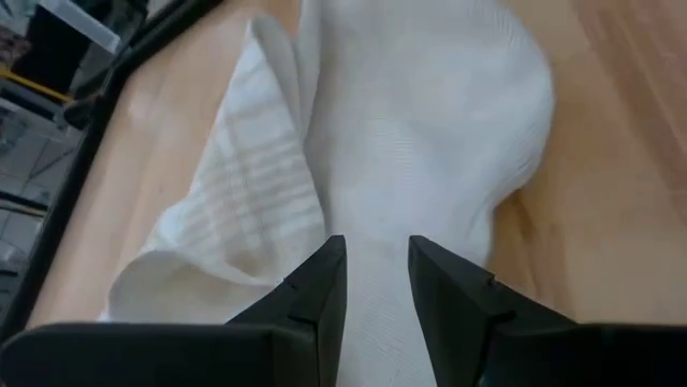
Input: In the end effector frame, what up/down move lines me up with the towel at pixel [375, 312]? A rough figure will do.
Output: Down by 4 centimetres
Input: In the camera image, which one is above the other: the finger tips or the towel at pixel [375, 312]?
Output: The finger tips
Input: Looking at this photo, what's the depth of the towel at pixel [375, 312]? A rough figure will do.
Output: 15 centimetres
